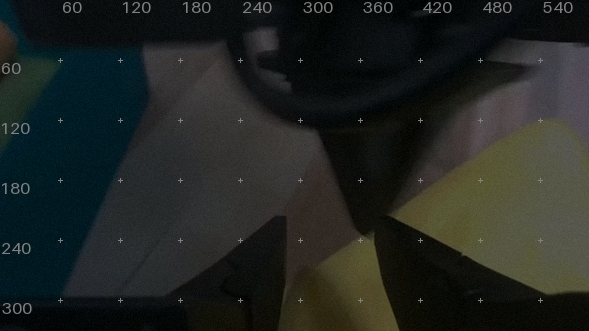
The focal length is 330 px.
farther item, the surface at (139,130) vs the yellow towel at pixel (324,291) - the surface at (139,130)
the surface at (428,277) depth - 7 cm
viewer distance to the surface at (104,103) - 15 cm
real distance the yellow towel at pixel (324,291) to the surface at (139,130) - 13 cm
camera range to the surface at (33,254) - 12 cm
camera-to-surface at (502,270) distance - 16 cm
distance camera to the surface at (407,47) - 8 cm
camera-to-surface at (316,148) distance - 18 cm
